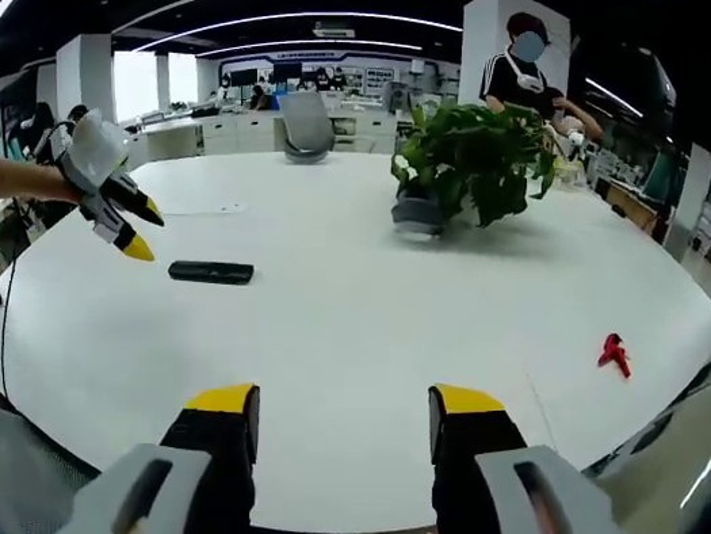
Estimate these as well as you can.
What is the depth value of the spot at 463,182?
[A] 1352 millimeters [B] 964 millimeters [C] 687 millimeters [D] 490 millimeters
D

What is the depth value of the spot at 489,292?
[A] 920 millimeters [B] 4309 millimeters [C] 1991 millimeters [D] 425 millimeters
D

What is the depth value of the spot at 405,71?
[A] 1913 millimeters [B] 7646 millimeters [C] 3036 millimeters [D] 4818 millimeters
D

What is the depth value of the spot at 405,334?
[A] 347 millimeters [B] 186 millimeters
A

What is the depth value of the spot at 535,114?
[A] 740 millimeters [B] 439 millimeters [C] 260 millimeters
B

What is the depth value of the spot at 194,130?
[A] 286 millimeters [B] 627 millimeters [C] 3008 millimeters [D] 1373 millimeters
C

